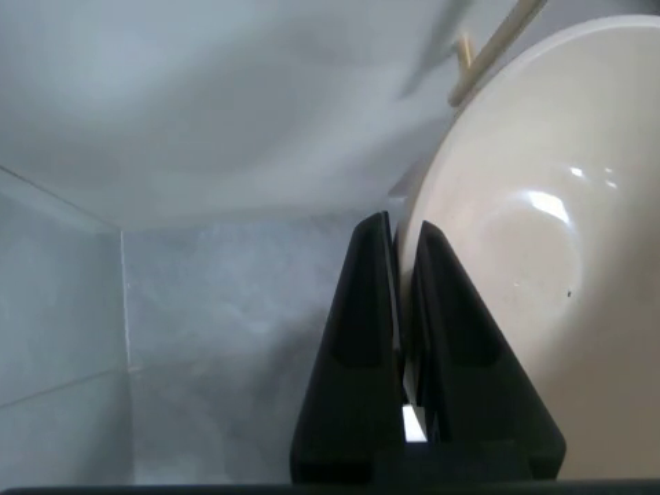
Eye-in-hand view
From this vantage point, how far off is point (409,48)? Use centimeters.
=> about 28.8 cm
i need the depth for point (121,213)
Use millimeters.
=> about 647 mm
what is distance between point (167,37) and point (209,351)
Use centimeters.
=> about 61.8 cm
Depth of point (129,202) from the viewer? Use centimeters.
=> about 59.3 cm
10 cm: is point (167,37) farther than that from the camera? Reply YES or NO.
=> YES
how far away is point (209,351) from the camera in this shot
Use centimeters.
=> about 78.9 cm
